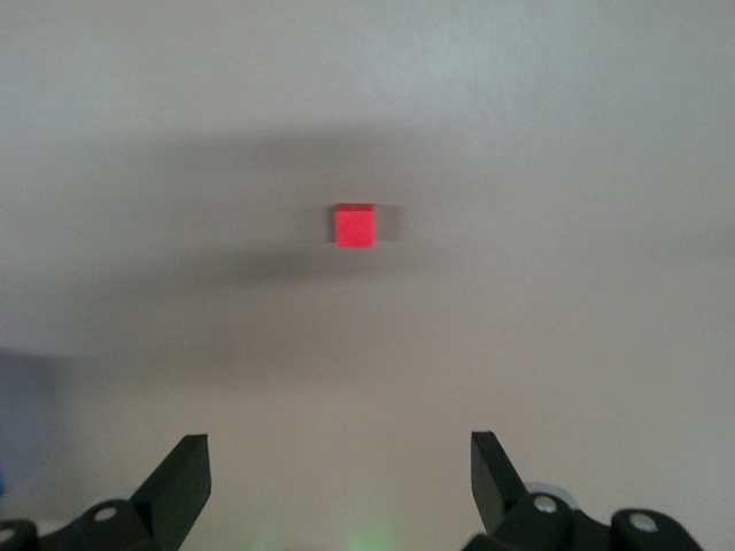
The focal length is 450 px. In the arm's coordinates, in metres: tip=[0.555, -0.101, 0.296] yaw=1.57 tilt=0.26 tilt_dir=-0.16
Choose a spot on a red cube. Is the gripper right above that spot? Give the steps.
Red cube: pixel (353, 217)
Going straight down, the gripper lands at: (367, 234)
Offset right in the picture: about -0.013 m
Offset up in the picture: about 0.016 m
Picture right, in the arm's axes = (cos(yaw), sin(yaw)) = (cos(1.57), sin(1.57)) = (0.001, 1.000)
Picture up, in the arm's axes = (-sin(yaw), cos(yaw)) = (-1.000, 0.001)
Move = offset right * picture right + offset up * picture up = -0.013 * (0.001, 1.000) + 0.016 * (-1.000, 0.001) = (-0.016, -0.013) m
Goal = tip + move = (0.555, -0.101) + (-0.016, -0.013) = (0.539, -0.114) m
Length of the move = sqrt((-0.016)^2 + (-0.013)^2) = 0.021 m
Lined up (within 0.02 m)? 0.021 >= 0.02, so no
